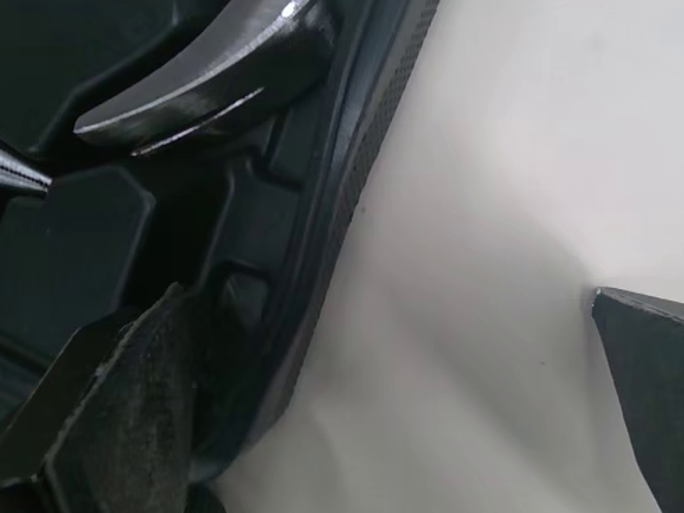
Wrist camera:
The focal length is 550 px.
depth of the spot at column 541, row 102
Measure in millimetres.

106 millimetres.

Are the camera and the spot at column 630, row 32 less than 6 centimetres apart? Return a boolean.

False

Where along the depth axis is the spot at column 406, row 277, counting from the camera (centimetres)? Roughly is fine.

11 centimetres.

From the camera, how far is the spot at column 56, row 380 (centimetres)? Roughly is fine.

6 centimetres.

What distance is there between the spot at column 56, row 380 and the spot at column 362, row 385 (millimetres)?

61 millimetres.

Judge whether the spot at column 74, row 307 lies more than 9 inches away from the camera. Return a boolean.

False

